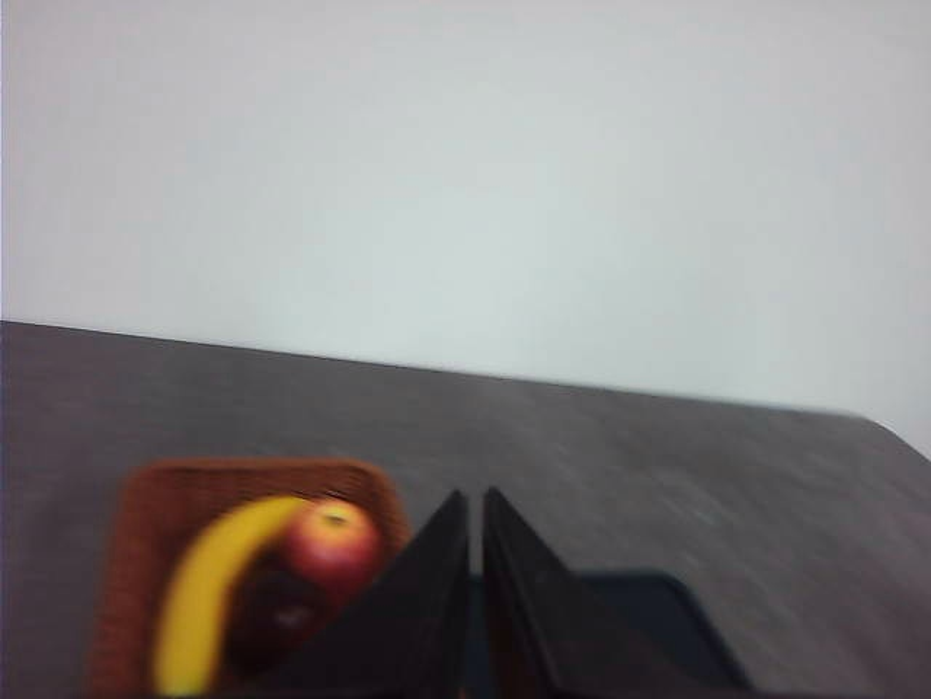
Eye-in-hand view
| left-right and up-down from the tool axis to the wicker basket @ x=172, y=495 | 226 mm left and 202 mm down |
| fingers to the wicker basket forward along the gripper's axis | 318 mm |
